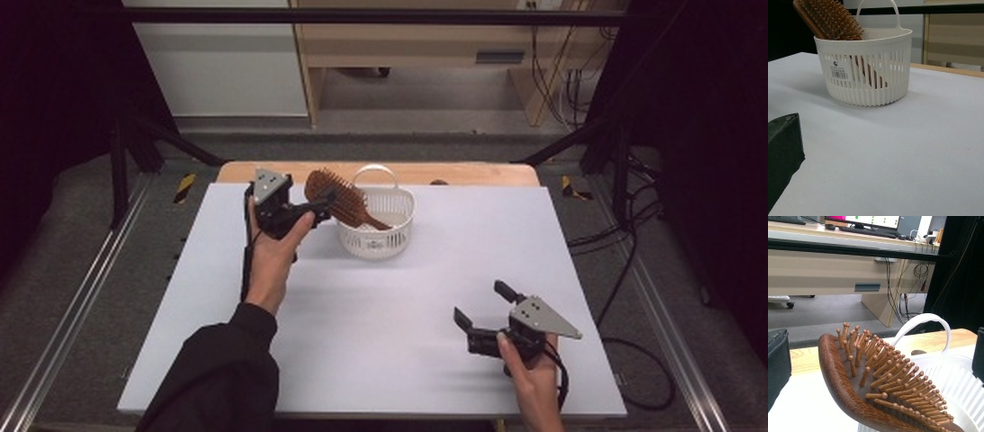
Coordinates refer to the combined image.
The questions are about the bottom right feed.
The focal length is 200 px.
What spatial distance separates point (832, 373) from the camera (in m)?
0.110

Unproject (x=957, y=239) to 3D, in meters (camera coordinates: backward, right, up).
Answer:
(-1.257, 0.506, 0.527)

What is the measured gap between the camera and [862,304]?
2102 mm

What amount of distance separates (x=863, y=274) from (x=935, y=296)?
54.1 centimetres

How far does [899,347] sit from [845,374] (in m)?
0.351

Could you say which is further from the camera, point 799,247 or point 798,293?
point 798,293

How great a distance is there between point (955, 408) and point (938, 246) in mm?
1514

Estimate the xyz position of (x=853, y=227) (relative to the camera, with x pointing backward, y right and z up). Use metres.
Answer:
(-1.534, -0.177, 0.767)

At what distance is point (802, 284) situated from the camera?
1.274m

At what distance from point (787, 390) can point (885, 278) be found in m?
1.340

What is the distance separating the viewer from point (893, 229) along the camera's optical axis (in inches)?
64.82

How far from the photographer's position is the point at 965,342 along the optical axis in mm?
523

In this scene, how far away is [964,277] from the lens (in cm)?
133.5

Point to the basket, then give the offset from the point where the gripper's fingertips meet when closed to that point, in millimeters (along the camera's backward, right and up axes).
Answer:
(958, 381), offset (-158, 110, -71)

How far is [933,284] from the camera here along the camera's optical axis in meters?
1.373

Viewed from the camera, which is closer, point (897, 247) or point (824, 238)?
point (824, 238)

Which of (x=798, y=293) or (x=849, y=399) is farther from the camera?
(x=798, y=293)

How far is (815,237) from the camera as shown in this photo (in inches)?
43.40
